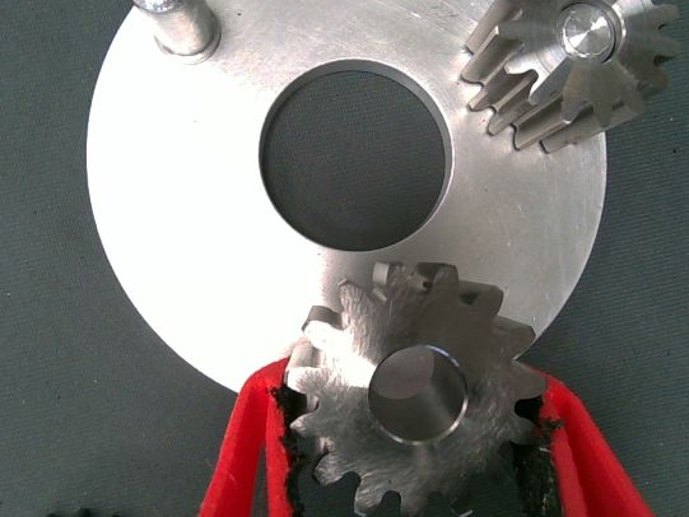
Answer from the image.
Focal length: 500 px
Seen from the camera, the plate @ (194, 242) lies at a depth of 12.5 centimeters.
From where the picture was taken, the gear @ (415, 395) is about 7.7 centimeters away.
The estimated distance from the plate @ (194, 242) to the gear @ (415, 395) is 7.3 centimeters.
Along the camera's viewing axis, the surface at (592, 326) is 14.0 centimeters out.
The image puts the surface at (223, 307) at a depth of 12.6 centimeters.
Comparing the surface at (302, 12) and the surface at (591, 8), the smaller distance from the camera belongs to the surface at (591, 8).
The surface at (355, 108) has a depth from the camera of 13.3 centimeters.
